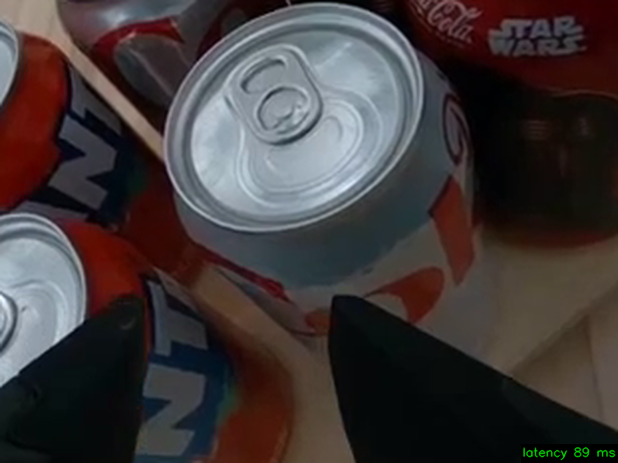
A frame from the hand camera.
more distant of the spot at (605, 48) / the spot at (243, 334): The spot at (243, 334)
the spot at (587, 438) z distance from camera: 7 cm
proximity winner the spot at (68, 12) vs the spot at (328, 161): The spot at (328, 161)
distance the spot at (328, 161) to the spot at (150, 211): 11 cm
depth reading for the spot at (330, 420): 22 cm
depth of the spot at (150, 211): 21 cm
